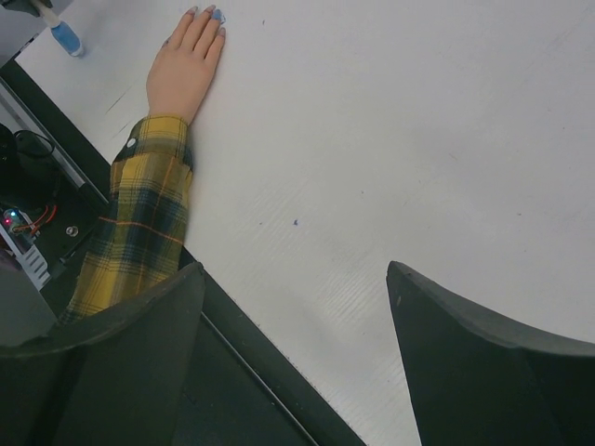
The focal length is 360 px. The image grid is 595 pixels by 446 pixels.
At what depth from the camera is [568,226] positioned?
336 mm

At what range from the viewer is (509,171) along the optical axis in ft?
1.177

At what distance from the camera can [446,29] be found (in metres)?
0.411

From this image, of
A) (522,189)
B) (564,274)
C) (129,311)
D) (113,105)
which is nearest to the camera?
(129,311)

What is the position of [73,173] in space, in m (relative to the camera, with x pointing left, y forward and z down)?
(0.294, 0.470, -0.071)

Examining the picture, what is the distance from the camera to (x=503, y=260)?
0.340m

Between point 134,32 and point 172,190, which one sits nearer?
point 172,190

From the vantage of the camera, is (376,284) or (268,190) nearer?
(376,284)

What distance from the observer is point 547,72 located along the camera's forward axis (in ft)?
1.233

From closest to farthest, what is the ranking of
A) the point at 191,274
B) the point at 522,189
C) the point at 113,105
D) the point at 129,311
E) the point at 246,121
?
the point at 129,311 < the point at 191,274 < the point at 522,189 < the point at 246,121 < the point at 113,105

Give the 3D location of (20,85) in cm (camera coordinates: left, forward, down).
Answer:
(41.9, 54.2, -21.4)

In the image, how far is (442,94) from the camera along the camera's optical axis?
0.393 m

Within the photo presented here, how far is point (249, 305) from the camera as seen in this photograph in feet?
1.247

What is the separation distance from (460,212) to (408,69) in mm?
176

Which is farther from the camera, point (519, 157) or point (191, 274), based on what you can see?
point (519, 157)

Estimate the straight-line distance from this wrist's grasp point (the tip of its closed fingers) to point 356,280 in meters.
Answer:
0.225

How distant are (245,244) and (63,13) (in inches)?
19.25

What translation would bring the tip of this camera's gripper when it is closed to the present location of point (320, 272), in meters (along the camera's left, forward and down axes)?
(-0.024, 0.223, 0.029)

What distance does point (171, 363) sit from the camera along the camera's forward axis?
11.2 cm

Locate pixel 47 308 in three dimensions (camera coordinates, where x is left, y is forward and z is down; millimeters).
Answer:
(298, 426, 96)

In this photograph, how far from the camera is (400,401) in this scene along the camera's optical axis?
32.8cm

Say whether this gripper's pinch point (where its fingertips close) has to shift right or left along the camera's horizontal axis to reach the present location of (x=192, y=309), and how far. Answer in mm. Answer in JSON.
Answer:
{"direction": "left", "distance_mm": 38}

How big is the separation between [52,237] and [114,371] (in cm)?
45.4

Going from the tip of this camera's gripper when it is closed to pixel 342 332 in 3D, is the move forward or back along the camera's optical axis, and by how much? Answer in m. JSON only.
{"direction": "forward", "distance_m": 0.205}

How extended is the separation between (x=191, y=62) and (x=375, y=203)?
11.07 inches

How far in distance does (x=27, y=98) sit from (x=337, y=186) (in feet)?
1.601
